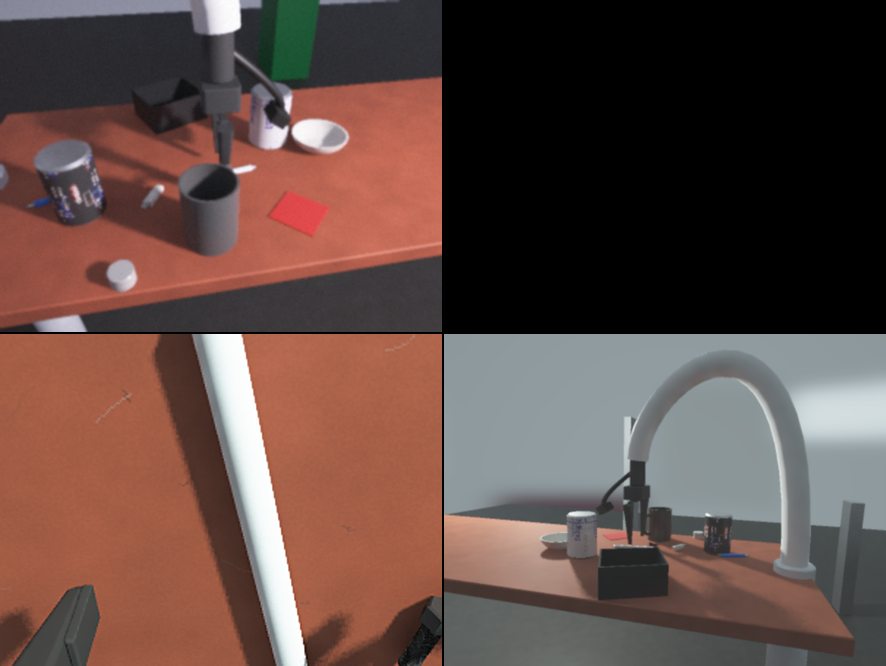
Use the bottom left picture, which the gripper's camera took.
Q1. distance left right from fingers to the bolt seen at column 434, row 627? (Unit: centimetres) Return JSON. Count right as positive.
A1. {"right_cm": 3.9}

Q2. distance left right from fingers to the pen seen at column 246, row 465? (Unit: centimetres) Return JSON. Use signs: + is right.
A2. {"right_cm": -1.1}

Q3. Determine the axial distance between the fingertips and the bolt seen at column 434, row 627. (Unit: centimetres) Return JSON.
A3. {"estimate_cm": 1.6}

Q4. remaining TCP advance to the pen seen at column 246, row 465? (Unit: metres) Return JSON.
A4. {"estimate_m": 0.015}

